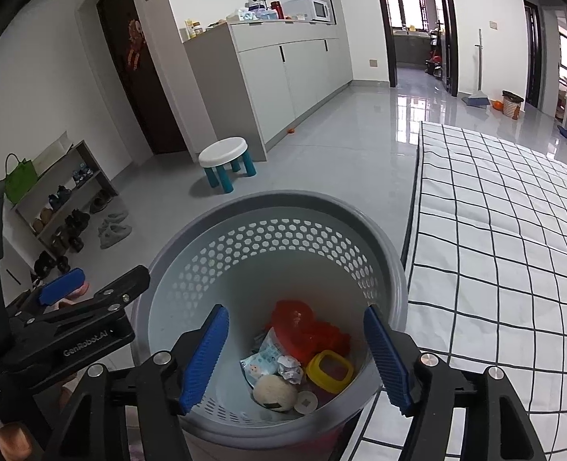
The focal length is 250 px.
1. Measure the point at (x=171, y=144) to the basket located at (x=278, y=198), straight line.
Around 212.9 cm, point to point.
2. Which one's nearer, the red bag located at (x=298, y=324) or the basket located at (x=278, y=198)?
It looks like the basket is nearer.
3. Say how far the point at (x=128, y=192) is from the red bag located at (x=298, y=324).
They're about 190.5 cm apart.
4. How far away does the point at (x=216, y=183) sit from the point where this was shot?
It's roughly 130.4 cm from the lens.
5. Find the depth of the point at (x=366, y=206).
It's roughly 95.4 cm from the lens.
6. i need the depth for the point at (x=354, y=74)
It's 248.8 cm away.
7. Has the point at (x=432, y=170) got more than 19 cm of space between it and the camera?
Yes
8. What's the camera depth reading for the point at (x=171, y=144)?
It's about 199.6 cm away.
